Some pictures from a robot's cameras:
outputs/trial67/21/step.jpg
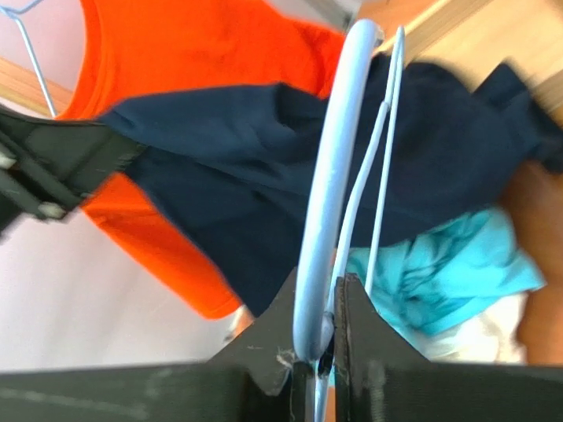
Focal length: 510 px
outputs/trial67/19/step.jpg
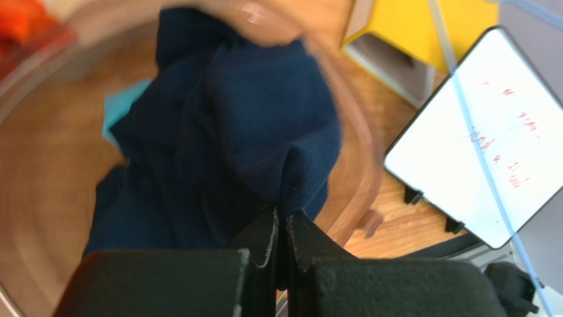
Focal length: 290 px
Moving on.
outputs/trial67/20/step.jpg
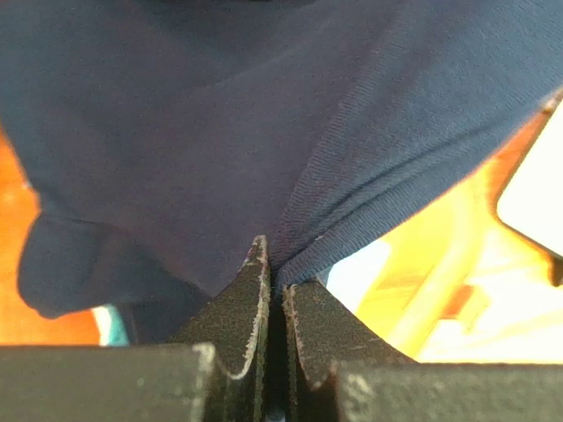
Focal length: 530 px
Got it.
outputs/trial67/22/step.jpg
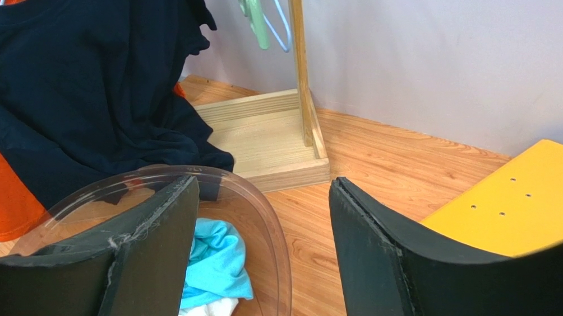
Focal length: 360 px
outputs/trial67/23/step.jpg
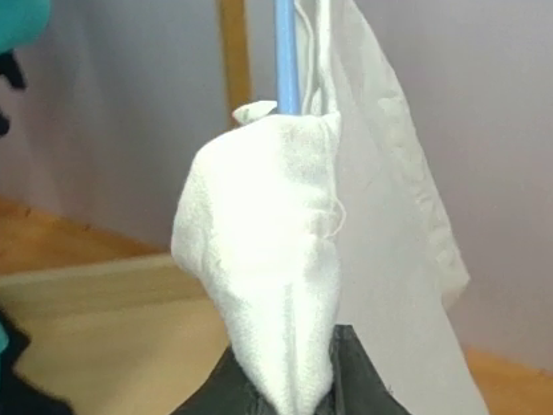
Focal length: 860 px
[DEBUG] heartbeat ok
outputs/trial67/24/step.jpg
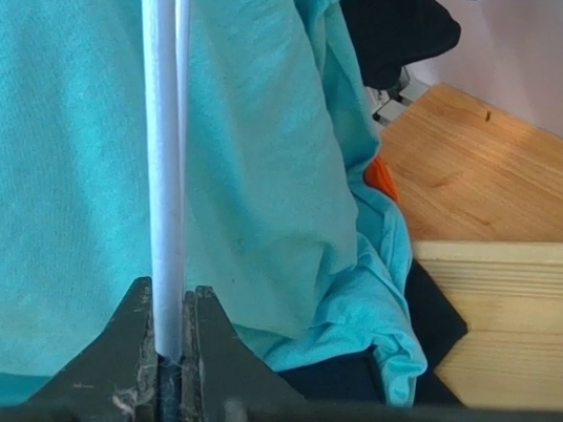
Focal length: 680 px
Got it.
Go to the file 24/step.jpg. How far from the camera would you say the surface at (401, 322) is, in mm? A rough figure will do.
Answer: about 447 mm
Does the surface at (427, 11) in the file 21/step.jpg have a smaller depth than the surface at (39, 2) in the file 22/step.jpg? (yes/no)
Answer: no
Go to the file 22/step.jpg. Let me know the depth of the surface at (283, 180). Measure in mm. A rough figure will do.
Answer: about 676 mm
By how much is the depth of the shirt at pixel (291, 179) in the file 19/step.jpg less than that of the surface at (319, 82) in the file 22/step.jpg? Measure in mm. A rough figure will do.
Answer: 670 mm
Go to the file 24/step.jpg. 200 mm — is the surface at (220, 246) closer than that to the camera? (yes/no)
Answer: no
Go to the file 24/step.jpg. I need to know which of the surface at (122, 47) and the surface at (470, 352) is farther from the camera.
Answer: the surface at (470, 352)
